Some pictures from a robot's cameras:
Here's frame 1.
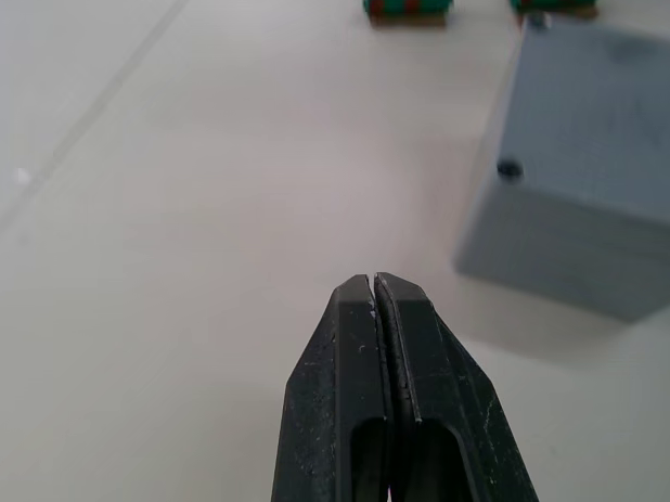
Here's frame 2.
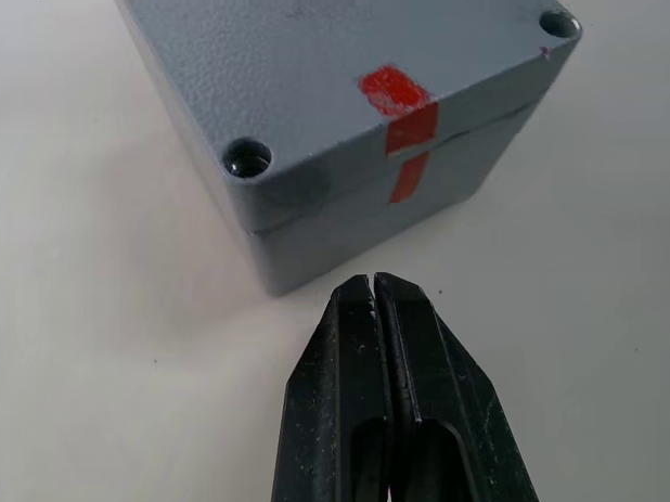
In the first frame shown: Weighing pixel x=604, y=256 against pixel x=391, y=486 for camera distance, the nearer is pixel x=391, y=486.
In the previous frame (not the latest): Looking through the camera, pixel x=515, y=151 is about 12.1 centimeters away.
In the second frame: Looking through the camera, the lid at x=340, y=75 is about 7.6 centimeters away.
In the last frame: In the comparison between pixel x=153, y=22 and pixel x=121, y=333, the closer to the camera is pixel x=153, y=22.
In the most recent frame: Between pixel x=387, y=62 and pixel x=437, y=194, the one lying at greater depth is pixel x=437, y=194.
